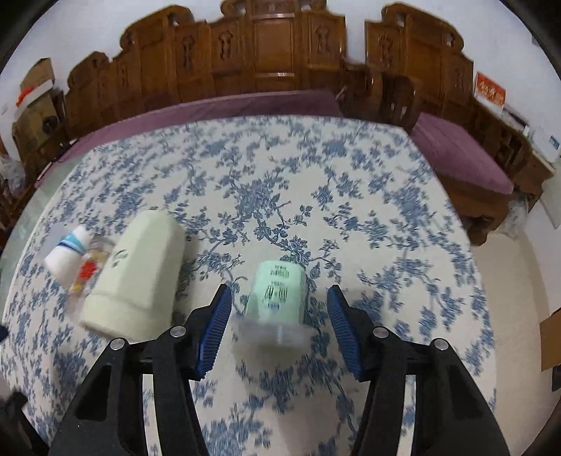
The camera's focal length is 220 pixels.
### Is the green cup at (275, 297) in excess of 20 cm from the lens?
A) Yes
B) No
B)

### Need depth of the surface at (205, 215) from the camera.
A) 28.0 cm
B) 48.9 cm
A)

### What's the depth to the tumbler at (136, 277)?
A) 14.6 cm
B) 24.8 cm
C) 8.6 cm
A)

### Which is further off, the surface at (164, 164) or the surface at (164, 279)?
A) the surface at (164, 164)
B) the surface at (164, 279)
A)

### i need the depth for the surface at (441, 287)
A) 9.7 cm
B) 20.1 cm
B)

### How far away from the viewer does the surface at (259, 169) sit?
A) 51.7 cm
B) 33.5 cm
B)

